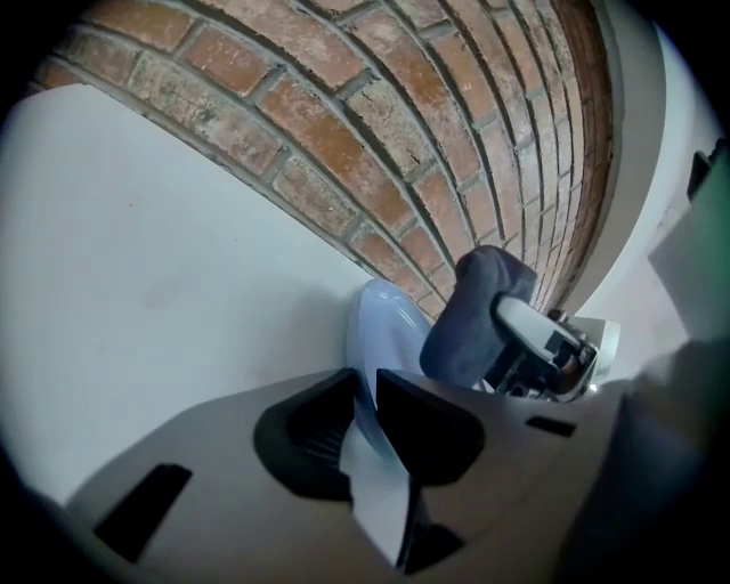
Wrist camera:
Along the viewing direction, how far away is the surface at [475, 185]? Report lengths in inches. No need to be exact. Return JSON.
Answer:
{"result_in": 8}
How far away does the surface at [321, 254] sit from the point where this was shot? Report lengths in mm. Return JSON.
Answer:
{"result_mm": 215}
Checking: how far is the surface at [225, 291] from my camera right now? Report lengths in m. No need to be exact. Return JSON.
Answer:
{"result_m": 0.10}
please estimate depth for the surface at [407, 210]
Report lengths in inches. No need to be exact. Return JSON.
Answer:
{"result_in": 9}
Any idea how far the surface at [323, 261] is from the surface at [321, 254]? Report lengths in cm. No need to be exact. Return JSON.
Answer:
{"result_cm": 1}
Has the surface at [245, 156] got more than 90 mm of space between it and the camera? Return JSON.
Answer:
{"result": true}
